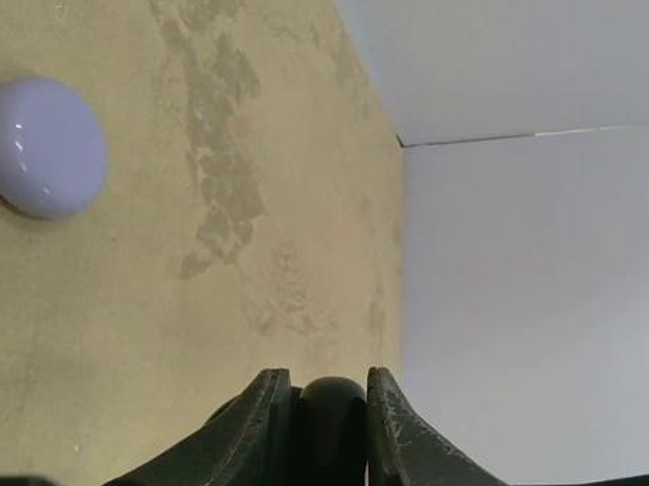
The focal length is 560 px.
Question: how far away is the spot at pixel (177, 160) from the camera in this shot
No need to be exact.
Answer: 31 centimetres

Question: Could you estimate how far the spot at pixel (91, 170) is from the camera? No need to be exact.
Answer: 22 centimetres

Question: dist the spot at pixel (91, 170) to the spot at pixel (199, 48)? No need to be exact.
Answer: 15 centimetres

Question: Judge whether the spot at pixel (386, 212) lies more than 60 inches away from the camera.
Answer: no

